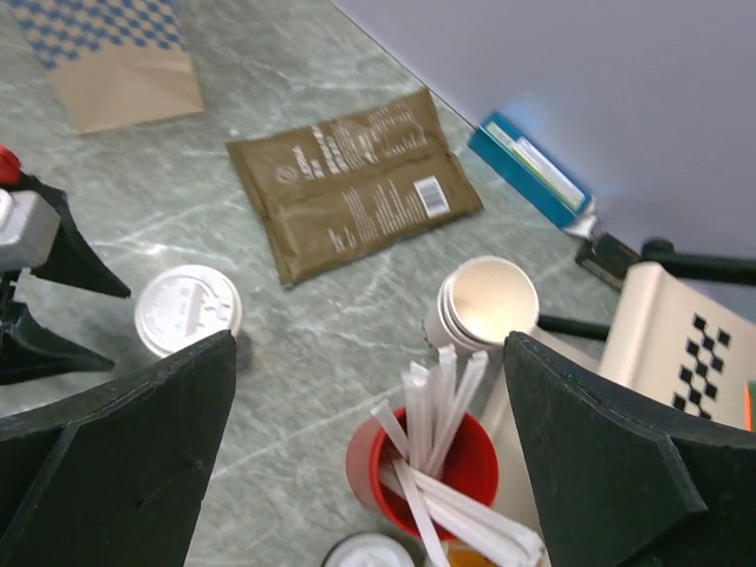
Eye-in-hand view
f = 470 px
Operator: Current distance from fingertips to the cup at x=470, y=466?
a. 32.0 centimetres b. 88.0 centimetres c. 53.1 centimetres
Robot: a
Operator: What is the separation between the fingertips and the white lid at x=190, y=301?
a. 136.1 centimetres b. 64.3 centimetres c. 288.0 centimetres d. 30.4 centimetres
Robot: d
